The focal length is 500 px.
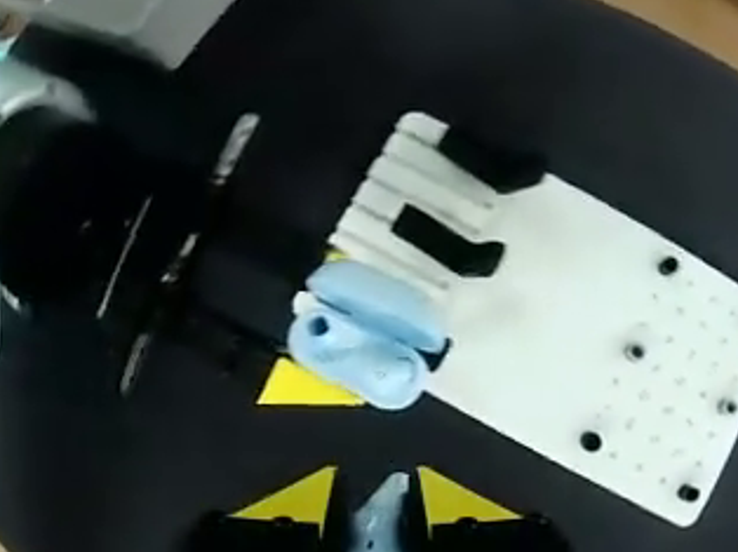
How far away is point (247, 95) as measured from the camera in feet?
1.17

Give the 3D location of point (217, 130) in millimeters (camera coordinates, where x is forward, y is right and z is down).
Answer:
(355, -115, -111)

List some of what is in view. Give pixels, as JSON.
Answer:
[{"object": "earbud", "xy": [381, 527]}]

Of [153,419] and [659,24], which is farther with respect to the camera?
[659,24]

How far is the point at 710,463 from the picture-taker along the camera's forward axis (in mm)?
245

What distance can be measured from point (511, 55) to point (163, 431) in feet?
1.20

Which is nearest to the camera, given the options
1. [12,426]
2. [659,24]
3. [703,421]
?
[703,421]

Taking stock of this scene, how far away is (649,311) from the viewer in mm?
273

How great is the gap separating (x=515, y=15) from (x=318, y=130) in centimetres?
18.2

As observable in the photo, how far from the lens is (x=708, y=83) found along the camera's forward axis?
0.31 m

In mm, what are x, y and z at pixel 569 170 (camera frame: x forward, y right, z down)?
(308, 133, -72)

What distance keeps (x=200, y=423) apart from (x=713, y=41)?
5.240 ft

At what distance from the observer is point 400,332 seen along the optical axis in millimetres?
165

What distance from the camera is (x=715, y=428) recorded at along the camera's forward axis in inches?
9.81

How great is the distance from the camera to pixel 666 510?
24.4 cm

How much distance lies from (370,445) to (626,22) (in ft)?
1.23

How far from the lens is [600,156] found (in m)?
0.31

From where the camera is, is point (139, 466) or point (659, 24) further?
point (659, 24)
